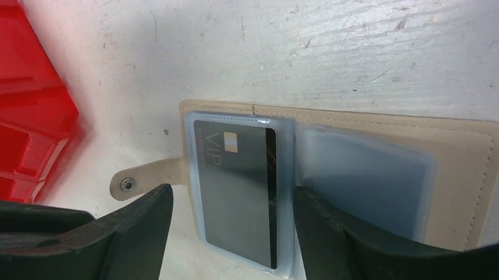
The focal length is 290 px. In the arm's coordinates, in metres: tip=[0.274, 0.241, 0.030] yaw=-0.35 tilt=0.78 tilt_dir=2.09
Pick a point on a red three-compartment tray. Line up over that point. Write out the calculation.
Red three-compartment tray: at (19, 109)
Where the gripper would land: (248, 180)
Error right in the image ~ -0.212 m
Error up in the image ~ 0.017 m
Image right, in the arm's axes = (cos(yaw), sin(yaw)) = (cos(-0.35), sin(-0.35)) = (0.939, -0.343)
Image up, in the arm's axes = (-sin(yaw), cos(yaw)) = (0.343, 0.939)
Move = error right * image right + error up * image up = -0.212 * (0.939, -0.343) + 0.017 * (0.343, 0.939) = (-0.193, 0.089) m
Target = tip + move = (0.274, 0.241) + (-0.193, 0.089) = (0.081, 0.330) m
Distance to move = sqrt((-0.193)**2 + 0.089**2) = 0.213 m
Lined up already (within 0.02 m)? 0.213 >= 0.02, so no
